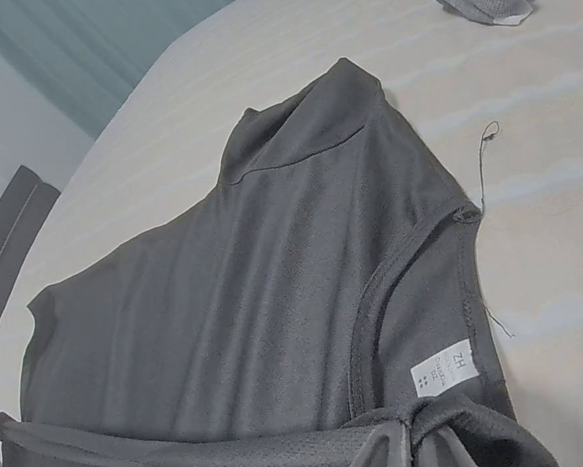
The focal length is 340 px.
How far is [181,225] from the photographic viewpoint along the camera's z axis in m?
0.35

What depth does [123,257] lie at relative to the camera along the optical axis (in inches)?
15.43

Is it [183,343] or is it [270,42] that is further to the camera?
[270,42]

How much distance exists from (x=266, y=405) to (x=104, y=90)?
243.4cm

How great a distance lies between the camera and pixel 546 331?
11.8 cm

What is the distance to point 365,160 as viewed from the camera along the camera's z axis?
0.23 meters

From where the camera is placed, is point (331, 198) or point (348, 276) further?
point (331, 198)

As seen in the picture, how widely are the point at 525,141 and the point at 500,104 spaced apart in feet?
0.14

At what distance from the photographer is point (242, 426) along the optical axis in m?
0.18

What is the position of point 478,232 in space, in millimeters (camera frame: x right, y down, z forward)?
(98, -1, 164)

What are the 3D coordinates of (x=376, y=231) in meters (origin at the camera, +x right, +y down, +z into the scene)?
(0.049, -0.001, 0.197)

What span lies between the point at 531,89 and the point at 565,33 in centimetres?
8.7

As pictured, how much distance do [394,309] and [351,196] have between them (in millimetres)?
89

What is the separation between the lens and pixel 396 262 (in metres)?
0.18

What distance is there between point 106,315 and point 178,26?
1727 millimetres

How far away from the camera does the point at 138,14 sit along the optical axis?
1.60m

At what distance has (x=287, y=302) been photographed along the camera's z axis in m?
0.21

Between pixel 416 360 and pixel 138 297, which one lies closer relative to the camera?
pixel 416 360

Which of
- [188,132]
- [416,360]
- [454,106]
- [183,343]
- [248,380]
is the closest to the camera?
[416,360]

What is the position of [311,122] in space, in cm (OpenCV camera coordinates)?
(1.4, -9.2, 28.2)

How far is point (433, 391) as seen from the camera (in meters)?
0.13

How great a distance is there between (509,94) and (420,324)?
178 millimetres

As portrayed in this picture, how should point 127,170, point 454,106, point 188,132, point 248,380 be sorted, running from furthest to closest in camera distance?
point 127,170
point 188,132
point 454,106
point 248,380
